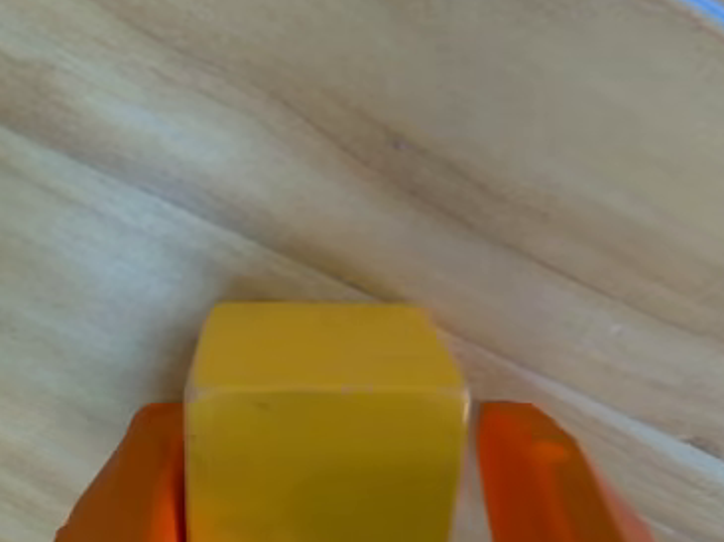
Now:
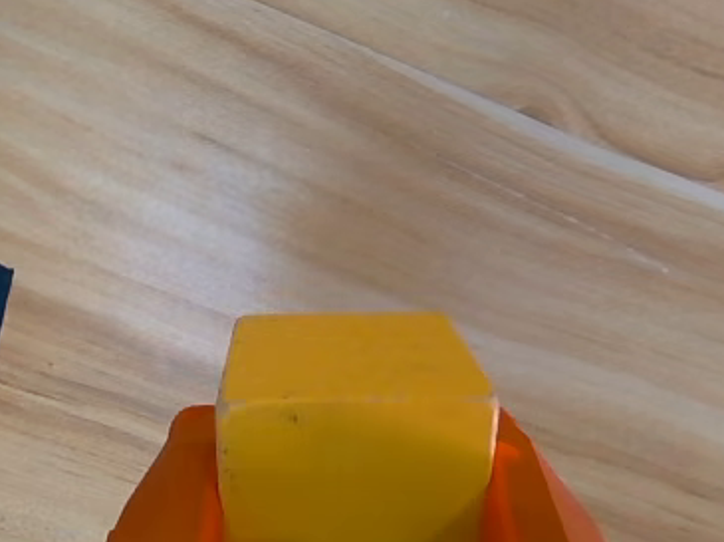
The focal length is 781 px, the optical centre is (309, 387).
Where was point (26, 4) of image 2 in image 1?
[53, 278]
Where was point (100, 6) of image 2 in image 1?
[157, 288]
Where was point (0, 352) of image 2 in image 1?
out of view
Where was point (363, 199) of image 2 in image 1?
[478, 528]
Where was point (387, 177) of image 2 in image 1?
hidden
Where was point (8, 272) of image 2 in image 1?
out of view
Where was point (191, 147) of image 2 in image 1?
hidden
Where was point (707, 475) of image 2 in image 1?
out of view
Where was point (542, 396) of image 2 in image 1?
out of view
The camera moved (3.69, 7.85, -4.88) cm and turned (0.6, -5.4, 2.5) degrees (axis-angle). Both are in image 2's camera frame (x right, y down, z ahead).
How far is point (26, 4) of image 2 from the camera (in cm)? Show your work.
Same point in image 1: (53, 278)
Lens distortion: small
Corrected for the turn = (53, 278) rotated by (-0.6, 5.4, -2.5) degrees = (128, 298)
Parallax in y = 298 - 4 = 294 px
Pixels from centre = 298 - 387 = -89 px
Depth = (focal length * move down - pixels from centre * move ahead) / parallax = (781 * 7.85 - (-89) * (-4.88)) / 294 = (6130.85 - 434.32) / 294 = 5696.53 / 294 = 19.4 cm
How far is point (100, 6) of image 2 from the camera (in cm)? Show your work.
Same point in image 1: (157, 288)
Lens distortion: small
Corrected for the turn = (157, 288) rotated by (-0.6, 5.4, -2.5) degrees = (228, 303)
Parallax in y = 303 - 6 = 297 px
Pixels from centre = 303 - 387 = -84 px
Depth = (focal length * move down - pixels from centre * move ahead) / parallax = (781 * 7.85 - (-84) * (-4.88)) / 297 = (6130.85 - 409.92) / 297 = 5720.93 / 297 = 19.3 cm
